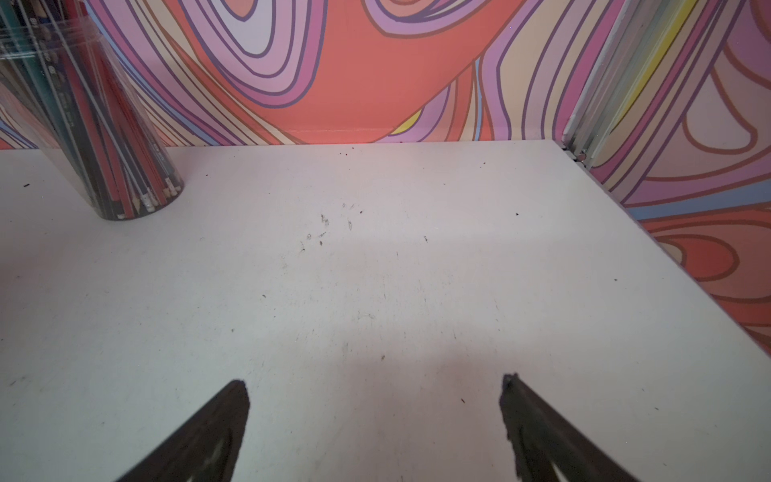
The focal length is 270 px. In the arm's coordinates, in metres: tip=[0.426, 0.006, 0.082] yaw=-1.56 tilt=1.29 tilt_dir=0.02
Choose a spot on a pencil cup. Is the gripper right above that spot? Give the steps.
Pencil cup: at (68, 96)
Where the gripper would land: (369, 448)
Gap right in the picture ≈ -0.233 m
Gap up in the picture ≈ 0.195 m
Picture right, in the arm's axes = (cos(yaw), sin(yaw)) = (cos(-1.56), sin(-1.56)) = (0.011, -1.000)
Picture up, in the arm's axes = (-sin(yaw), cos(yaw)) = (1.000, 0.011)
Move = gap right × picture right + gap up × picture up = -0.233 × (0.011, -1.000) + 0.195 × (1.000, 0.011) = (0.192, 0.235) m
Target = tip + move = (0.426, 0.006) + (0.192, 0.235) = (0.618, 0.241) m
Distance to move = √(0.192² + 0.235²) = 0.303 m
Lined up (within 0.02 m)? 0.303 ≥ 0.02, so no
